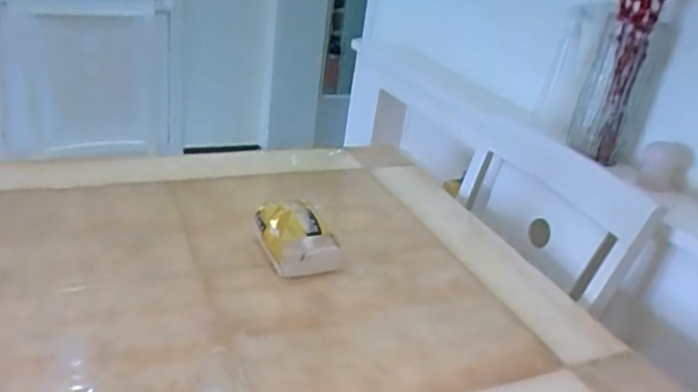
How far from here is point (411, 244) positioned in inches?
40.47

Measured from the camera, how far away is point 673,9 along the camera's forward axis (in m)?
1.142

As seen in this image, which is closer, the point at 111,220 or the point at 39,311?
the point at 39,311

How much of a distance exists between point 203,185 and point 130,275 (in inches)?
13.31

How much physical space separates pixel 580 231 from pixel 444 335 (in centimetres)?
38.7

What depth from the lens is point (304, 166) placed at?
140.9cm

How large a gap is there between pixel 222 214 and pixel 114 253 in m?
0.221

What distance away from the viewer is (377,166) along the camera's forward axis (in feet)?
4.408

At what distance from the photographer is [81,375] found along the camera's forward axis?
0.664 metres

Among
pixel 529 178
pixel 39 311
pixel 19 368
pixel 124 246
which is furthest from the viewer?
pixel 529 178

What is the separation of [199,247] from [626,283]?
0.715m

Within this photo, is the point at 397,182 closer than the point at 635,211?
No

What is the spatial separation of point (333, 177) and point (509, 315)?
524mm

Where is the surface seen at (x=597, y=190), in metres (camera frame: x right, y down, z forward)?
(0.434, -0.010, 1.049)

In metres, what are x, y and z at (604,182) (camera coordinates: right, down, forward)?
(0.441, -0.023, 1.037)

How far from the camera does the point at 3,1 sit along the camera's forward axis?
209.2 cm

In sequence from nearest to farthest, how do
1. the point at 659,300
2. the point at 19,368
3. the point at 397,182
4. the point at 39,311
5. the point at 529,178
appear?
the point at 19,368 → the point at 39,311 → the point at 659,300 → the point at 529,178 → the point at 397,182

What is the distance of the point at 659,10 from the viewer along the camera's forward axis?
1.152 m

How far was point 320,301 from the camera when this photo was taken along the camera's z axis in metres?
0.836

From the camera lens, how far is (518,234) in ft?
3.870

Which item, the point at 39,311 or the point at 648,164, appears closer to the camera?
the point at 39,311

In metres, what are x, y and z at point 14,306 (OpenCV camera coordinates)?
(-0.431, 0.143, 0.772)

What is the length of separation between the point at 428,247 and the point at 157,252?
0.442 meters
